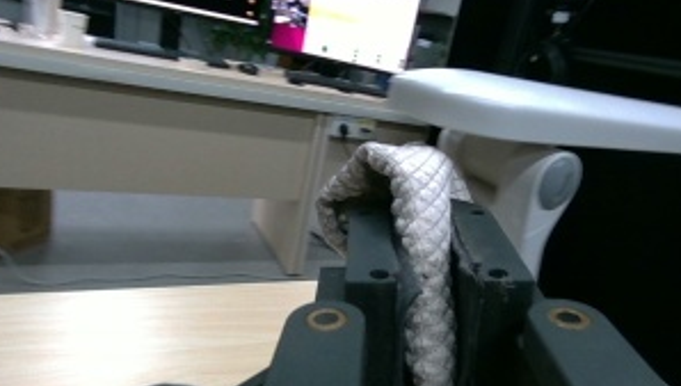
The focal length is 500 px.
[INFO] d(the surface at (483, 371), the folded white quilted cloth located at (419, 263)): 2.1cm.
[INFO] the light wooden desk located at (99, 74) camera depth: 147.2cm.
[INFO] distance between the surface at (122, 142) and the light wooden desk located at (99, 74): 21.7cm.
[INFO] camera-to-folded white quilted cloth located at (419, 263) distance: 8.7cm.
[INFO] measured distance the surface at (485, 373) to the surface at (49, 382): 44.2cm.
[INFO] nearest pick (the surface at (483, 371), the surface at (213, 250)): The surface at (483, 371).
[INFO] more distant: the surface at (485, 373) or the surface at (122, 142): The surface at (122, 142).
